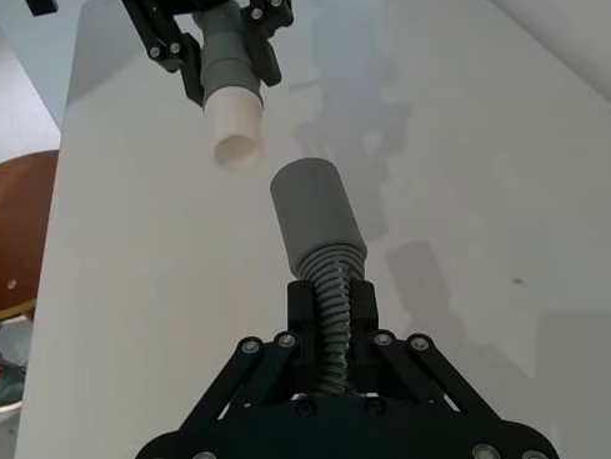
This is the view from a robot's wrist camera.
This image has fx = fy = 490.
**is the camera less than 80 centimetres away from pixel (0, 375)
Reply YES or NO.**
NO

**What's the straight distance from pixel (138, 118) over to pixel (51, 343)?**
26.2 centimetres

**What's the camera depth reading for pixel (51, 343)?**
33.7 centimetres

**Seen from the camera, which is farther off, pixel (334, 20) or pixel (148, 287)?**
pixel (334, 20)

